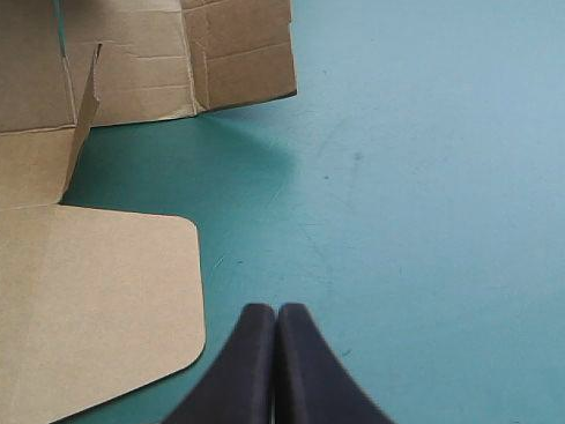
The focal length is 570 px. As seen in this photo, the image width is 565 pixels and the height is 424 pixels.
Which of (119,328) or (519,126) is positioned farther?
(519,126)

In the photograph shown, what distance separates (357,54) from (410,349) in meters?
0.343

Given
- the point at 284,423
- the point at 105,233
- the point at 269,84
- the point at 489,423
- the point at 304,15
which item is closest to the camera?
the point at 284,423

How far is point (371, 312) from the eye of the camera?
331 millimetres

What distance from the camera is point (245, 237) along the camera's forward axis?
0.374 meters

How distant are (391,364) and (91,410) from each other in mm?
154

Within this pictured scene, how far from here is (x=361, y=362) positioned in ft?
1.005

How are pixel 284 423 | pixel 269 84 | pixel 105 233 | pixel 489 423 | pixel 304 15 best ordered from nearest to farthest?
pixel 284 423 → pixel 489 423 → pixel 105 233 → pixel 269 84 → pixel 304 15

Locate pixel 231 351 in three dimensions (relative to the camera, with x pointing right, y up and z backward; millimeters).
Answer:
(-9, -23, -96)

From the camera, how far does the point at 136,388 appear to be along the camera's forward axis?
292mm

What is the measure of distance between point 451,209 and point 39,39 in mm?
345

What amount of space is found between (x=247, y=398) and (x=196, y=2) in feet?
1.427

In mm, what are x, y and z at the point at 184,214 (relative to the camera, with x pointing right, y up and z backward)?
(-67, -2, -390)

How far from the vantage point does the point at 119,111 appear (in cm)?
47.5

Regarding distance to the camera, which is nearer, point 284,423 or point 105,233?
point 284,423

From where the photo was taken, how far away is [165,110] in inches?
19.08

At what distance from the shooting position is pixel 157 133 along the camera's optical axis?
461mm

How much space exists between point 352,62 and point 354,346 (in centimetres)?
32.6

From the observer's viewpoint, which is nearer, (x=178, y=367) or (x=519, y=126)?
(x=178, y=367)

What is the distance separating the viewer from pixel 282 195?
1.331ft

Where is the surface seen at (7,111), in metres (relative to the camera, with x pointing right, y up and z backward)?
(-0.222, 0.081, -0.456)

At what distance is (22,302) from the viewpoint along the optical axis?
1.088ft

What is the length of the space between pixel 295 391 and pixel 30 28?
1.477ft
